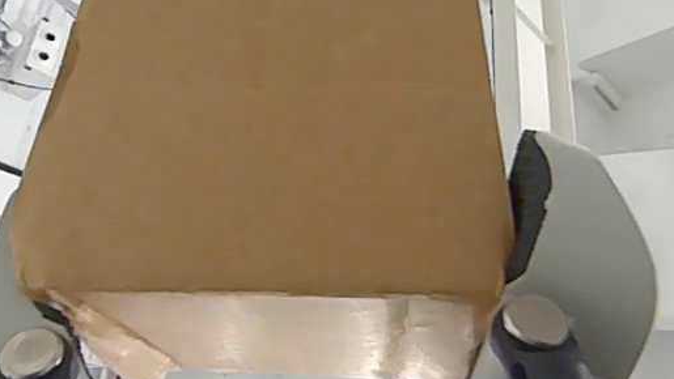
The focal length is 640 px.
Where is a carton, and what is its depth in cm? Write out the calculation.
Pixel: (259, 130)
Edges: (34, 147), (506, 179)
Size in the image = √((506 - 34)² + (179 - 147)²) = 473 px
Actual size ≈ 8.0 cm
Depth = focal length · actual size / size in the image = 640 · 8.0 / 473 = 10.8 cm
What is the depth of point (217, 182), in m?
0.11
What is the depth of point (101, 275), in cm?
9.9
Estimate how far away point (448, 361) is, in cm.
11.3
